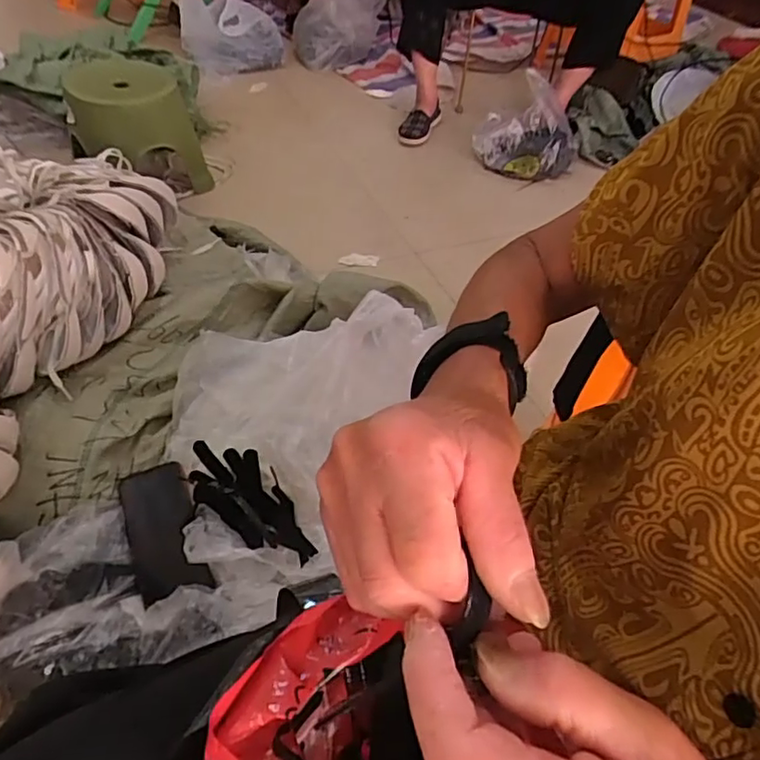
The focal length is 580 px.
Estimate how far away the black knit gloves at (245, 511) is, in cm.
66.3
